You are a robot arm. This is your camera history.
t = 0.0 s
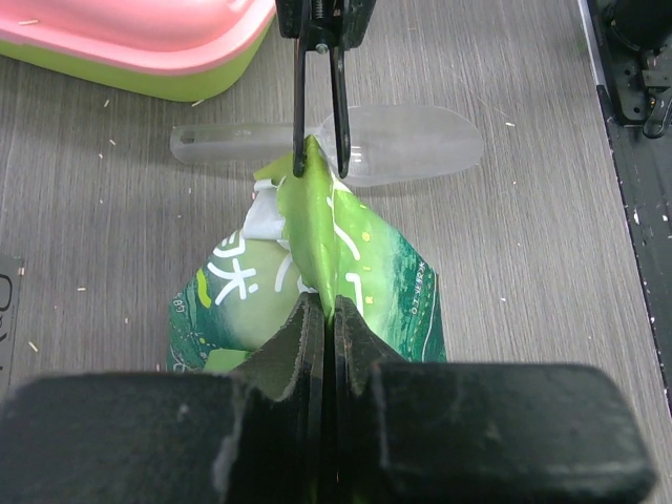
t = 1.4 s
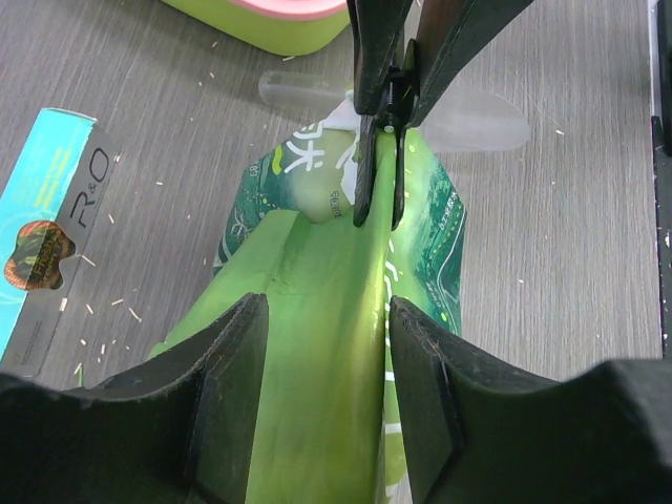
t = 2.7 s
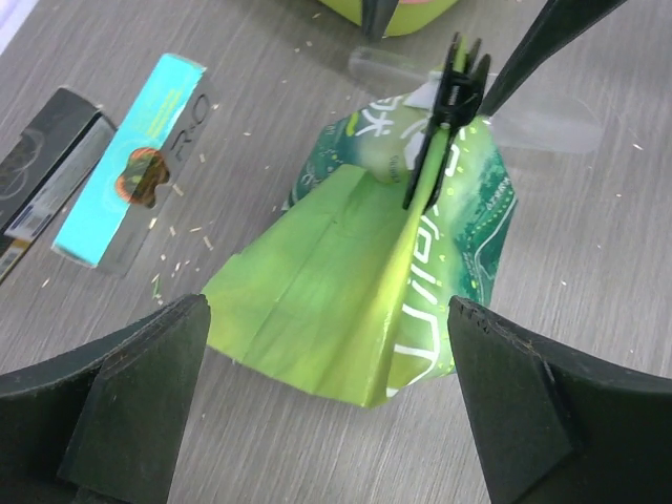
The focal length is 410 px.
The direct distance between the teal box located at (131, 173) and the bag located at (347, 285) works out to 23 centimetres.
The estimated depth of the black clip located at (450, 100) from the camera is 19 centimetres.
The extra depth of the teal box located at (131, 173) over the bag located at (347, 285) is 13 centimetres.
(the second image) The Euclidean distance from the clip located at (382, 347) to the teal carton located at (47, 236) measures 26 centimetres.
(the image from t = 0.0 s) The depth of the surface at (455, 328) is 32 centimetres.
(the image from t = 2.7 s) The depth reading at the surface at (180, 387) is 12 centimetres.
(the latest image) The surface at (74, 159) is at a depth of 34 centimetres.
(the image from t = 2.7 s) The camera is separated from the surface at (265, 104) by 39 centimetres.
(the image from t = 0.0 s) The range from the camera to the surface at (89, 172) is 31 centimetres.
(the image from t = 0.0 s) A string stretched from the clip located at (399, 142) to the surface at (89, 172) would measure 24 centimetres.
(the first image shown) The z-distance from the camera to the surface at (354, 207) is 17 centimetres.
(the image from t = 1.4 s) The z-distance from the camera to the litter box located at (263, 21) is 33 centimetres.
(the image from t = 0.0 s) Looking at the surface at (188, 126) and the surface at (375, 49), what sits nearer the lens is the surface at (188, 126).
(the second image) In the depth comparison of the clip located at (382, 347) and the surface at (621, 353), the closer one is the clip located at (382, 347).
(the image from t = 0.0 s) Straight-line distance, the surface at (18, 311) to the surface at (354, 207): 26 centimetres.
